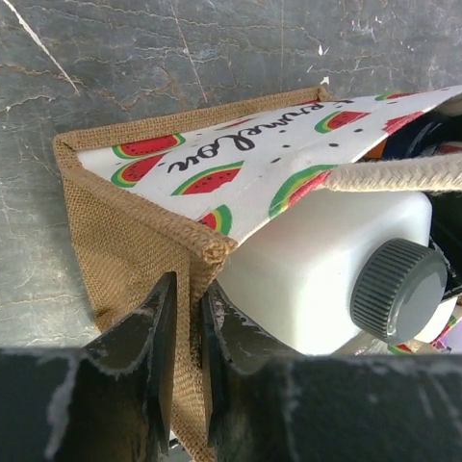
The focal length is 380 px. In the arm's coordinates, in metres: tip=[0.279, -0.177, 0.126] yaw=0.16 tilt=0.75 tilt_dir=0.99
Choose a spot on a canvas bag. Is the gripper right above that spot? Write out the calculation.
Canvas bag: at (119, 250)
Going straight down, the gripper lands at: (91, 209)
Error right in the picture ≈ -0.010 m, after correcting for the viewing angle (in raw pixels, the point is right of the landing spot)
Error up in the picture ≈ -0.003 m
Picture right, in the arm's axes = (cos(yaw), sin(yaw)) = (cos(0.16), sin(0.16)) = (0.987, 0.159)
Picture up, in the arm's axes = (-sin(yaw), cos(yaw)) = (-0.159, 0.987)
Move = error right * picture right + error up * picture up = -0.010 * (0.987, 0.159) + (-0.003) * (-0.159, 0.987) = (-0.009, -0.005) m
Target = tip + move = (0.279, -0.177) + (-0.009, -0.005) = (0.270, -0.182) m
Length of the move = sqrt((-0.009)^2 + (-0.005)^2) = 0.010 m
Lined up (within 0.02 m)? 0.010 < 0.02, so yes
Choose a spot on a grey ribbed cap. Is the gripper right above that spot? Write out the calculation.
Grey ribbed cap: at (398, 289)
Going straight down, the gripper lands at: (91, 209)
Error right in the picture ≈ 0.037 m
Error up in the picture ≈ 0.012 m, after correcting for the viewing angle (in raw pixels, the point is below the landing spot)
Picture right, in the arm's axes = (cos(yaw), sin(yaw)) = (cos(0.16), sin(0.16)) = (0.987, 0.159)
Picture up, in the arm's axes = (-sin(yaw), cos(yaw)) = (-0.159, 0.987)
Move = error right * picture right + error up * picture up = 0.037 * (0.987, 0.159) + 0.012 * (-0.159, 0.987) = (0.035, 0.018) m
Target = tip + move = (0.279, -0.177) + (0.035, 0.018) = (0.314, -0.159) m
Length of the move = sqrt(0.035^2 + 0.018^2) = 0.039 m
Lined up (within 0.02 m)? 0.039 >= 0.02, so no
